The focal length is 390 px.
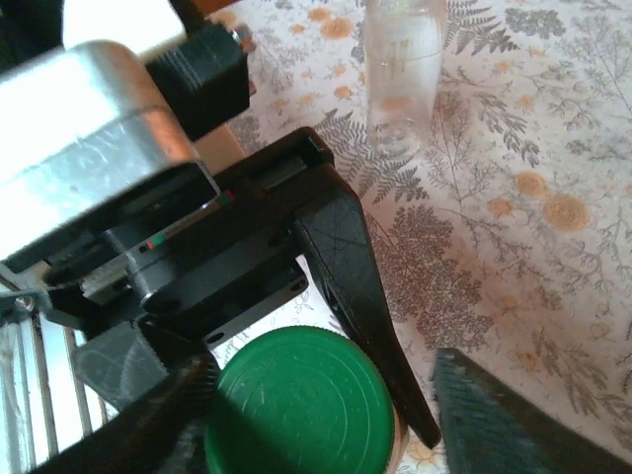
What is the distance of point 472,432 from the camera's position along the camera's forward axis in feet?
0.24

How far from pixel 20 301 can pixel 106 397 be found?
34.7cm

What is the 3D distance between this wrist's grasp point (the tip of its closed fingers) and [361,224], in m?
0.04

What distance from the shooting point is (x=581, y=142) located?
374mm

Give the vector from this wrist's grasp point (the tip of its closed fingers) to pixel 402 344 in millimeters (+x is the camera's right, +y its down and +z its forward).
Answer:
(67, 52, 218)

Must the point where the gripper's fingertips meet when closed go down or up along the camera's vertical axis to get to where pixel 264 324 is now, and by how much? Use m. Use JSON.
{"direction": "down", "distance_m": 0.041}

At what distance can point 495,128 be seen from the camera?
1.299 ft

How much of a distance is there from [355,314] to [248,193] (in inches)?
1.92

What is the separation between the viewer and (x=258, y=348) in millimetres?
84

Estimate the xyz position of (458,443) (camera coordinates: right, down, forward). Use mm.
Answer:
(30, 43, 81)

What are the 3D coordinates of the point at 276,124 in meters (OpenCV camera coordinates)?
(-0.047, -0.133, 0.442)

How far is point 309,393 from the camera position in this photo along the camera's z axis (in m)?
0.08

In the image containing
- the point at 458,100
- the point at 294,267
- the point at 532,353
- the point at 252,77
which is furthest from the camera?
the point at 252,77

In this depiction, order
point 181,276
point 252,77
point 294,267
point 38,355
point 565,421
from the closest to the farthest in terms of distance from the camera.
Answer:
point 181,276 < point 294,267 < point 565,421 < point 38,355 < point 252,77

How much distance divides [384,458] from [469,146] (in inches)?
14.79

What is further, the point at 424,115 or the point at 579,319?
the point at 424,115

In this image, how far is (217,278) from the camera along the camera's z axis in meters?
0.12

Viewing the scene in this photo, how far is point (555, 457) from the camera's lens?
1.98 inches

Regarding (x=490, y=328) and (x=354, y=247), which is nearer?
(x=354, y=247)

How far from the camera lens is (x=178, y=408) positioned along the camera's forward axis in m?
0.07

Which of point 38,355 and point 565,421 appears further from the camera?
point 38,355

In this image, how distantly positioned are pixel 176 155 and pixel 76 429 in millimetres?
358

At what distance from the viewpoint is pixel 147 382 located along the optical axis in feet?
0.33

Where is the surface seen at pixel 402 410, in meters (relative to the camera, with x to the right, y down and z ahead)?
(0.025, 0.049, 0.111)

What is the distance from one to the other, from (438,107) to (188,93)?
404mm

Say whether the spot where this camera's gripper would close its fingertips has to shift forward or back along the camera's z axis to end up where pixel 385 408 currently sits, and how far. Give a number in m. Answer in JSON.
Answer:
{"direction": "back", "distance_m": 0.021}
